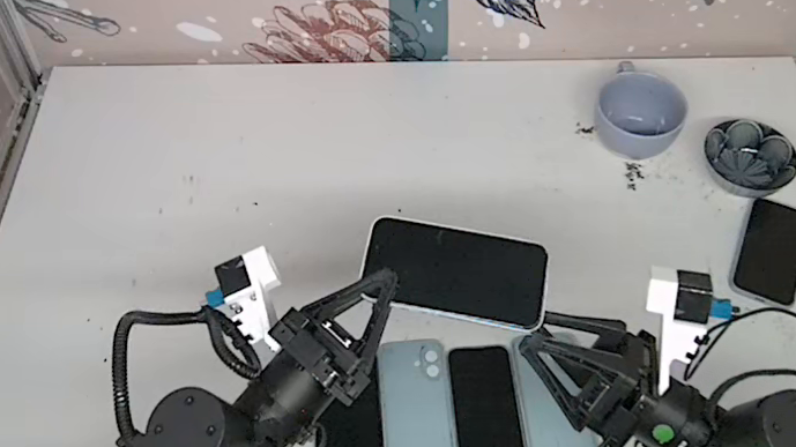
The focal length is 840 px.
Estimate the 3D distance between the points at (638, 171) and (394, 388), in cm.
45.6
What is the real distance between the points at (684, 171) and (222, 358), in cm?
73.1
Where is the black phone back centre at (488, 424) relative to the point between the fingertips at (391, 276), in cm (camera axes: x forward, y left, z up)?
20.2, -10.5, -18.9
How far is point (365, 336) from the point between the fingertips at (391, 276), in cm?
5.9
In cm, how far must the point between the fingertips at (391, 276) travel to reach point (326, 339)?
7.7
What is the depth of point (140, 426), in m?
0.569
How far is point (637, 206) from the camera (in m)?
1.096
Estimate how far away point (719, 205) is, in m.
1.091
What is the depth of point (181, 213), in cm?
109.5
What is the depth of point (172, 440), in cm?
56.3
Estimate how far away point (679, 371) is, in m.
0.661
